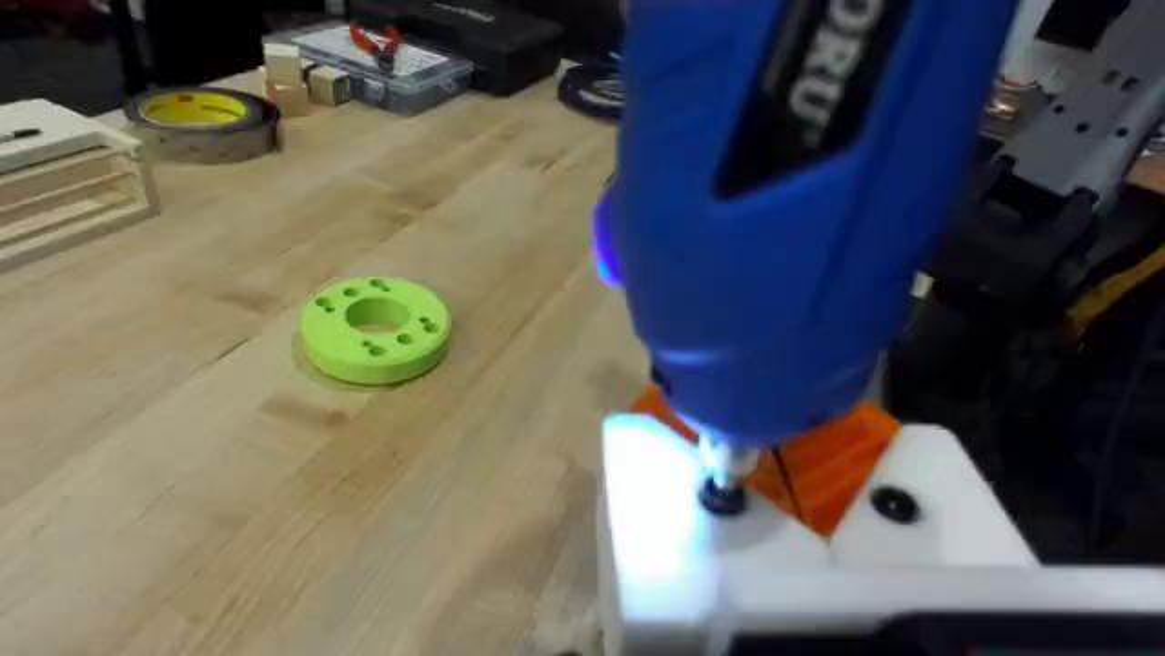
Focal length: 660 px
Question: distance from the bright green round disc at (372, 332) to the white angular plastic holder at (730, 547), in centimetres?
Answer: About 34.0 cm, straight-line.

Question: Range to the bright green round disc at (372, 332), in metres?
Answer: The depth is 0.419 m.

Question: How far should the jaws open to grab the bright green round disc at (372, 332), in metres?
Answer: 0.087 m, roughly.

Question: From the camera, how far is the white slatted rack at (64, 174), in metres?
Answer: Looks like 0.442 m.

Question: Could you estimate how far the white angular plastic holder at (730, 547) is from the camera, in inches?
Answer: The camera is 4.7 in from the white angular plastic holder at (730, 547).

